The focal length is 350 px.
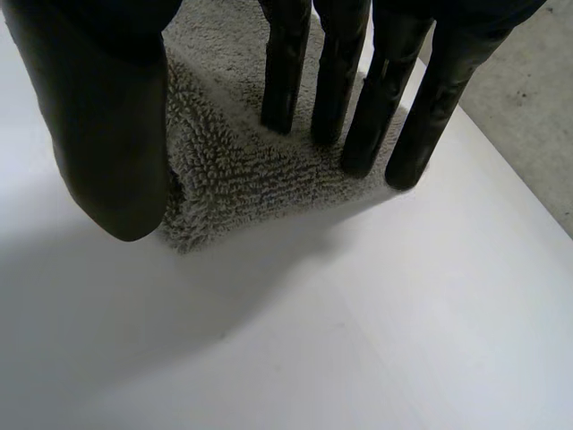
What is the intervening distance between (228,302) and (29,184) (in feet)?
0.266

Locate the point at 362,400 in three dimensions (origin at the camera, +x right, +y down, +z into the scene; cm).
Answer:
(3.3, 7.8, 14.5)

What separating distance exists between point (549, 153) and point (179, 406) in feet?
2.110

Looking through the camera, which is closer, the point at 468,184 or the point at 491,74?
the point at 468,184

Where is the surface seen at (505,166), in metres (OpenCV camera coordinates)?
(0.351, -0.073, 0.553)

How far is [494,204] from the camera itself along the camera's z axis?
1.299ft

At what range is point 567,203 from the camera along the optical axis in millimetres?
545

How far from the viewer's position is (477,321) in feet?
0.762

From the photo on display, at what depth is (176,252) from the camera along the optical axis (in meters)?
0.134

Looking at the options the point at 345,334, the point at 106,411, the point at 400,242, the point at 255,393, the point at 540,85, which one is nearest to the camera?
the point at 106,411

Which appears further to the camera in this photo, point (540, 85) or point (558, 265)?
point (540, 85)

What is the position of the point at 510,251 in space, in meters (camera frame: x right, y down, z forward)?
(0.223, 0.038, 0.343)

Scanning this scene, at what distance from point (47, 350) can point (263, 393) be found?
0.228 ft

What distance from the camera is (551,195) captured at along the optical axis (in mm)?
555

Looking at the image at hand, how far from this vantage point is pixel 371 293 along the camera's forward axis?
186 mm

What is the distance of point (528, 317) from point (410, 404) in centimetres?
18.9

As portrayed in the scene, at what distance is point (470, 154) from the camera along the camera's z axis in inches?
18.06

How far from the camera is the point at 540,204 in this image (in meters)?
0.553

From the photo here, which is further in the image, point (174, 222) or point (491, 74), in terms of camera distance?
point (491, 74)

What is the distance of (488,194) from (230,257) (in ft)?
1.193

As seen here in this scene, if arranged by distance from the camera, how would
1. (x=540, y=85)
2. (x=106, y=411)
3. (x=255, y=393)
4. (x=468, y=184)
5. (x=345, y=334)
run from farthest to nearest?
(x=540, y=85), (x=468, y=184), (x=345, y=334), (x=255, y=393), (x=106, y=411)

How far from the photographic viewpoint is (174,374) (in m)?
0.111

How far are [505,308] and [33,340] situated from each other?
29.6 centimetres
